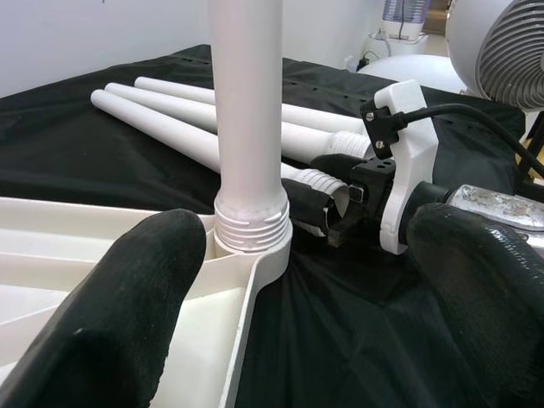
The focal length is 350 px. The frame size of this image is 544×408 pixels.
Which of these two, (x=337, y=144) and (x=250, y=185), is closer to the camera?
(x=250, y=185)

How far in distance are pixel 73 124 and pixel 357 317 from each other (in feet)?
1.455

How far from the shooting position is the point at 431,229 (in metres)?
0.089

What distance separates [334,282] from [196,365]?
0.325 ft

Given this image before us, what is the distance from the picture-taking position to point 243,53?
0.162 meters

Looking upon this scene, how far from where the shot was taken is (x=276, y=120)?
18.6 centimetres

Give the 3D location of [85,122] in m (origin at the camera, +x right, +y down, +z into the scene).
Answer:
(-0.252, -0.111, 0.476)

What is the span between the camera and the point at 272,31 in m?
0.162

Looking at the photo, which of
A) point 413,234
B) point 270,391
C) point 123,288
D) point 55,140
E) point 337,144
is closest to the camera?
point 123,288

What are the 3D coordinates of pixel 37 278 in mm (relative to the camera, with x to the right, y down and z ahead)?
(-148, 47, 223)

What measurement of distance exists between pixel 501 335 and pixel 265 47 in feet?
0.478

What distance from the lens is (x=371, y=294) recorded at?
0.221 m

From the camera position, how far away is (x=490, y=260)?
0.068 metres

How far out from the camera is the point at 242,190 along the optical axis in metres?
0.199

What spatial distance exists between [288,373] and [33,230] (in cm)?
23.0

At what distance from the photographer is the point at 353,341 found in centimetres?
19.4

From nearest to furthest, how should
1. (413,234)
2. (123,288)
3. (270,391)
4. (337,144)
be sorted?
(123,288) < (413,234) < (270,391) < (337,144)

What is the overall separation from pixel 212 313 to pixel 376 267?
0.370 feet

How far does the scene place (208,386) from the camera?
17.1 centimetres

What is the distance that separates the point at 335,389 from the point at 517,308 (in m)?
0.133

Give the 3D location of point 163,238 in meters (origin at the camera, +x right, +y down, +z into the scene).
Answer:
(-0.024, 0.008, 0.078)

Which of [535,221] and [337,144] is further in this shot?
[337,144]

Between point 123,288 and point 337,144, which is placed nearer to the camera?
point 123,288
